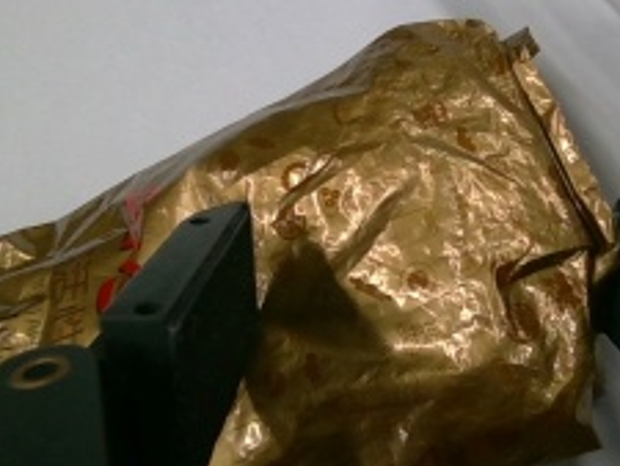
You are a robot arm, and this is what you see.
Depth estimate for the surface at [447, 431], please. Roughly is fine.
Answer: 9 centimeters.
What's the spatial distance between the surface at [340, 183] and the surface at [290, 213]? Roughly is fine.
Answer: 1 centimeter.
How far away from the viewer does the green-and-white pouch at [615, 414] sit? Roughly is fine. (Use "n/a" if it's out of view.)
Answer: n/a
Give the pixel coordinates of a packet. (Use "n/a" if it's out of view.)
Answer: [406, 130]
